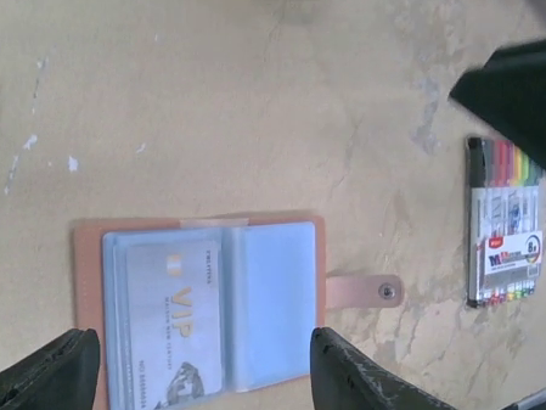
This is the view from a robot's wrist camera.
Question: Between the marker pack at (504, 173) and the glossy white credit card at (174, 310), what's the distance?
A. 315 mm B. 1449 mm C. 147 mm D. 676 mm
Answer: A

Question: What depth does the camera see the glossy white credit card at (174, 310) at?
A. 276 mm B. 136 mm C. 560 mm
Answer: A

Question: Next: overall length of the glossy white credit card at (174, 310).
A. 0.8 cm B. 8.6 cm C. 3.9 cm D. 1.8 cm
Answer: B

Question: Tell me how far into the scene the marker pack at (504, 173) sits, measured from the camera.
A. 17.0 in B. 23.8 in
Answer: A

